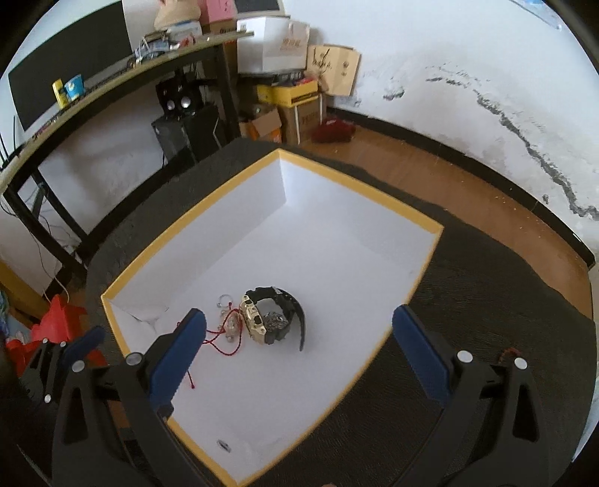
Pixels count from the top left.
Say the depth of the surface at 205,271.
About 31.3 centimeters from the camera.

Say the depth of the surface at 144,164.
About 103.0 centimeters from the camera.

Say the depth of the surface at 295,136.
About 124.9 centimeters from the camera.

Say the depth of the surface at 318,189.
About 30.5 centimeters from the camera.

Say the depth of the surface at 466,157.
About 107.6 centimeters from the camera.

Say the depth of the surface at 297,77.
About 102.5 centimeters from the camera.

